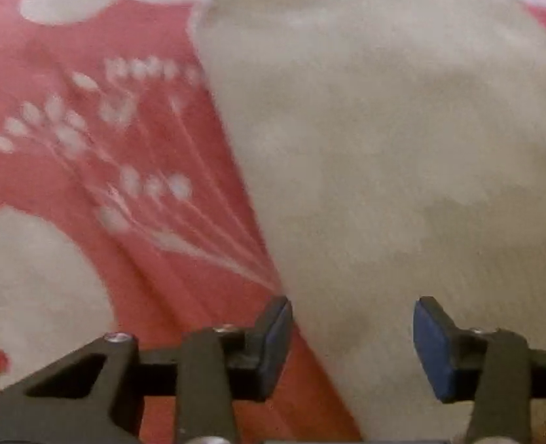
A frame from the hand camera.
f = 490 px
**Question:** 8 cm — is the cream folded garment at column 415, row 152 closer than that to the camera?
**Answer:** no

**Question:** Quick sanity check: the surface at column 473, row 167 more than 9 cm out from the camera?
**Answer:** yes

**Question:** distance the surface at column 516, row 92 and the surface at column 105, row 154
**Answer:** 21.6 cm or so.

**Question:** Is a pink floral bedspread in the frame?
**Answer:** yes

